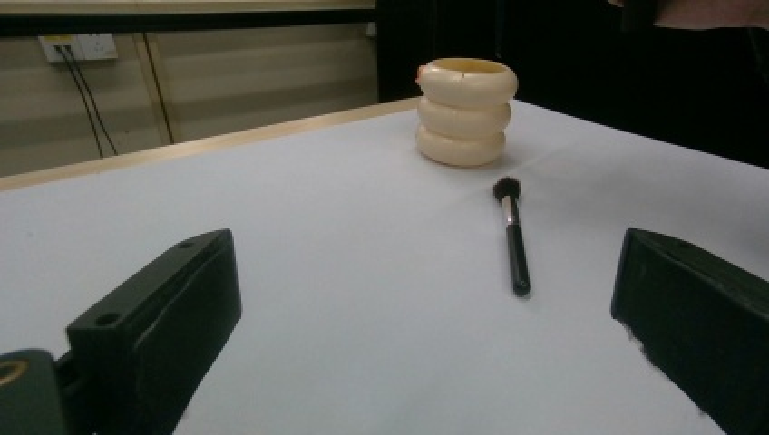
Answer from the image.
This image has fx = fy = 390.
For the holder at pixel (465,113), the width is 9.7 cm.
Looking at the holder at pixel (465,113) and the black brush at pixel (514,238), the camera sits closer to the black brush.
